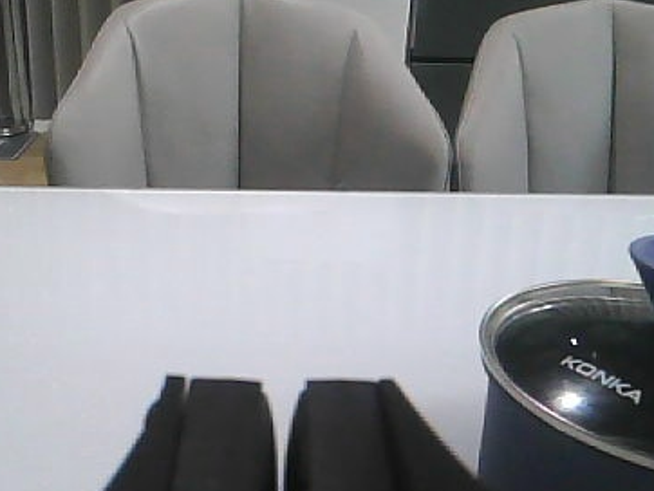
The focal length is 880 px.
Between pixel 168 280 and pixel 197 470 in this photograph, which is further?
pixel 168 280

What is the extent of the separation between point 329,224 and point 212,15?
0.46 m

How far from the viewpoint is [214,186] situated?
3.749 ft

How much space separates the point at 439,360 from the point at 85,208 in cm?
38.2

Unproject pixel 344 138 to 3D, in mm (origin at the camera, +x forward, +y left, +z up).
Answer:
(1124, -22, 137)

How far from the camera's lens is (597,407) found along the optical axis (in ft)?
1.11

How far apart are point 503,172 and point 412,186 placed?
0.419 ft

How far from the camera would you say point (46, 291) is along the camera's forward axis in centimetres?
63.1

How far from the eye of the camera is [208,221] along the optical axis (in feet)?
2.58

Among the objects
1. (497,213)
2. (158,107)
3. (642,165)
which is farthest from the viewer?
(642,165)

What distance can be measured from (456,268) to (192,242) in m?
0.22

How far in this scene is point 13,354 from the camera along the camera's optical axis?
0.54 meters

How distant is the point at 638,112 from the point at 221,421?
1199 mm

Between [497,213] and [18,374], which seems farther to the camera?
[497,213]

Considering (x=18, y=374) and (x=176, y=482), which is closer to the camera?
(x=176, y=482)

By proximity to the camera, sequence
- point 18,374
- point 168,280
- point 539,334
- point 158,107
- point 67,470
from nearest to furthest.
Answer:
point 539,334, point 67,470, point 18,374, point 168,280, point 158,107

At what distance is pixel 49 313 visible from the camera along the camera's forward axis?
0.60 metres

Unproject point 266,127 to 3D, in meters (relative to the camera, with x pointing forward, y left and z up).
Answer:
(1.146, 0.079, 0.154)

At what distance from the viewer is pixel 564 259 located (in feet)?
2.46

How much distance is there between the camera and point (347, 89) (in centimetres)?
112.0

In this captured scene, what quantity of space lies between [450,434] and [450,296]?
187 millimetres

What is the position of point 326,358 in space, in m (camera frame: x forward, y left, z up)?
(0.562, 0.001, -0.071)

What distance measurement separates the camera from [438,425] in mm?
498
